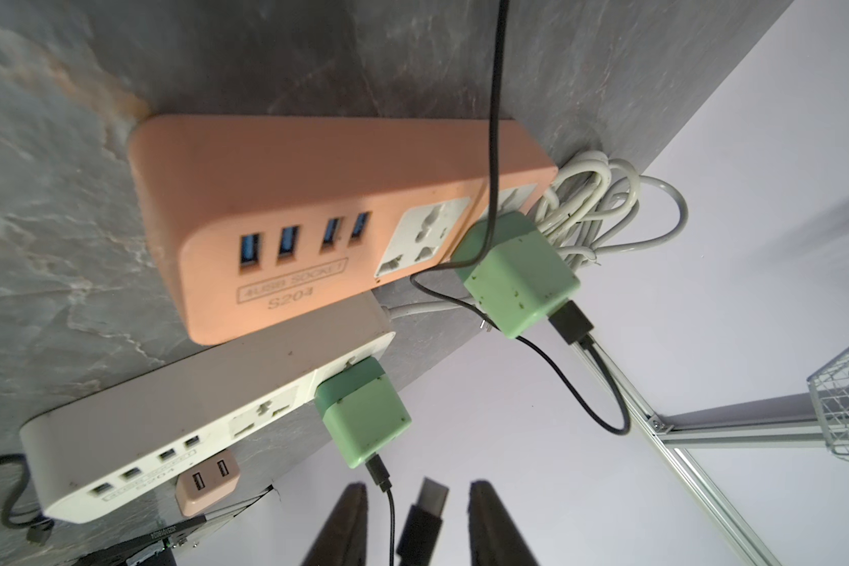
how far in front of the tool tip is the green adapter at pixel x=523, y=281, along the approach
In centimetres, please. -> Something like 6.5 centimetres.
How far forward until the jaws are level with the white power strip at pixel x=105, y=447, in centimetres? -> 2.9 centimetres forward.
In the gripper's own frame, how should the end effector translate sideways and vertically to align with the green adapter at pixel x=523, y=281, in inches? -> The gripper should go 1.8 inches right and 1.3 inches up.
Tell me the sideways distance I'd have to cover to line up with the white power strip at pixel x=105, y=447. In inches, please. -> From here, 4.5 inches left.
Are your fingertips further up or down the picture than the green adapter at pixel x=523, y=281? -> In the picture, the fingertips appear further down.
